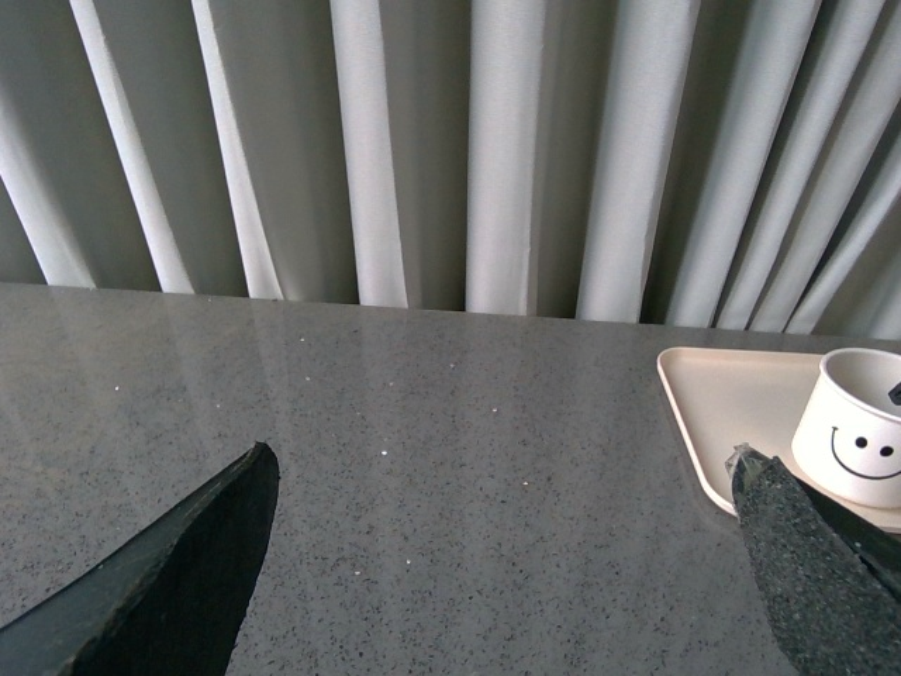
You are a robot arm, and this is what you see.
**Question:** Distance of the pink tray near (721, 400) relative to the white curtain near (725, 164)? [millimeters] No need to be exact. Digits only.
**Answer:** 229

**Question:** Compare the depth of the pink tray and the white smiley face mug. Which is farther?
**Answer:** pink tray

